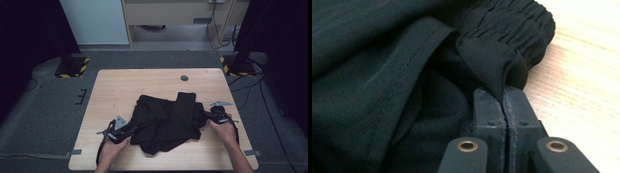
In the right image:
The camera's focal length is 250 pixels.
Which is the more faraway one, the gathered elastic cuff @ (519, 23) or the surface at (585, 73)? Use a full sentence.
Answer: For the gathered elastic cuff @ (519, 23) versus the surface at (585, 73), the deeper object is the surface at (585, 73).
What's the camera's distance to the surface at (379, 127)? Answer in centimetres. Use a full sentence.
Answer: The z-distance from the camera to the surface at (379, 127) is 8.1 centimetres.
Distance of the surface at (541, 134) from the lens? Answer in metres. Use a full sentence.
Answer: From the lens, the surface at (541, 134) is about 0.077 metres away.
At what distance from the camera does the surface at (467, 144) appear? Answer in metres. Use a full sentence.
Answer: From where the picture was taken, the surface at (467, 144) is about 0.072 metres away.
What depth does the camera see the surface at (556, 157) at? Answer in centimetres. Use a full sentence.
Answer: Relative to the camera, the surface at (556, 157) sits at a depth of 6.4 centimetres.
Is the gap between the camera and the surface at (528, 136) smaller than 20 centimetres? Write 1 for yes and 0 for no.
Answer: 1
